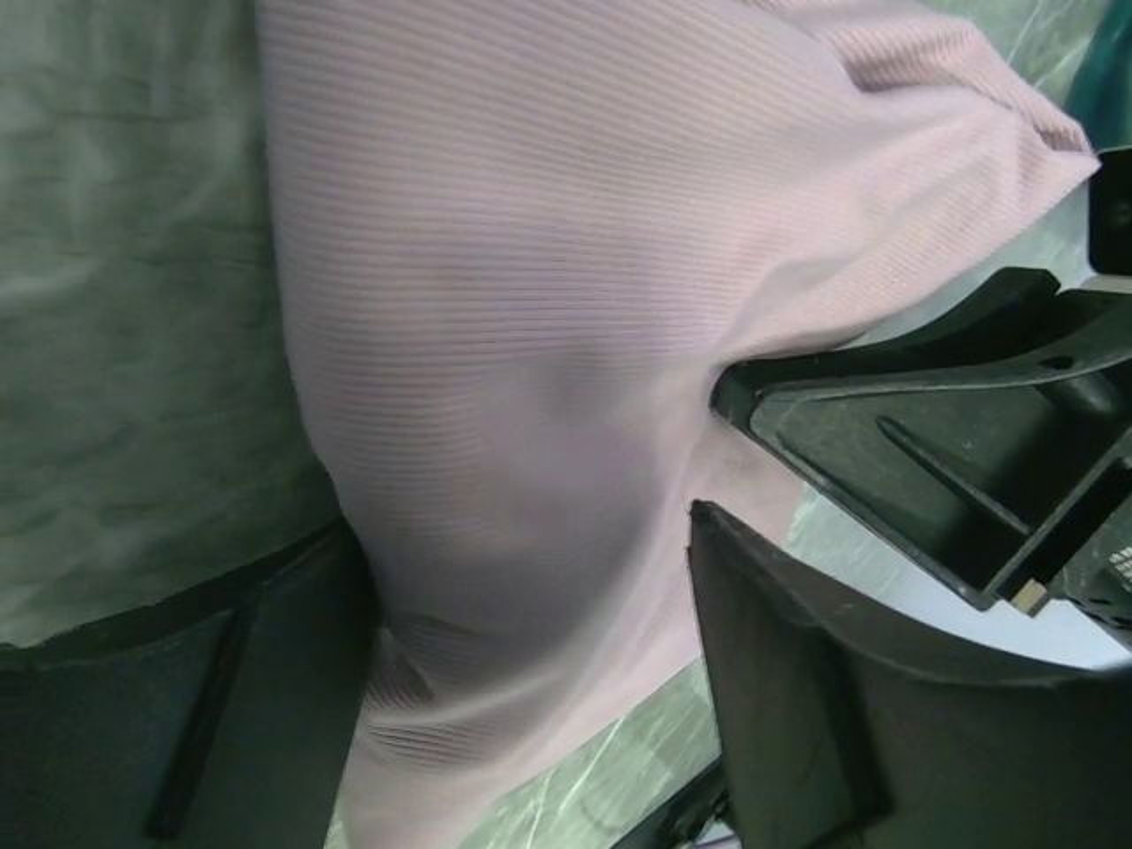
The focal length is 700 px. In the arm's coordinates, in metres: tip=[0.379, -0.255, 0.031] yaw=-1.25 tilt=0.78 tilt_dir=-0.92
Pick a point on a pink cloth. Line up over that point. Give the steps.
Pink cloth: pixel (556, 207)
Where the gripper would land: (535, 511)
Offset right in the image ≈ 0.005 m
Offset up in the image ≈ 0.065 m
Image right, in the arm's axes = (cos(yaw), sin(yaw)) = (cos(-1.25), sin(-1.25)) = (0.315, -0.949)
Image up, in the arm's axes = (-sin(yaw), cos(yaw)) = (0.949, 0.315)
Move = offset right * image right + offset up * image up = 0.005 * (0.315, -0.949) + 0.065 * (0.949, 0.315) = (0.063, 0.016) m
Target = tip + move = (0.379, -0.255) + (0.063, 0.016) = (0.442, -0.239) m
Distance to move = sqrt(0.063^2 + 0.016^2) = 0.065 m
Already lined up (within 0.02 m)? 0.065 >= 0.02, so no
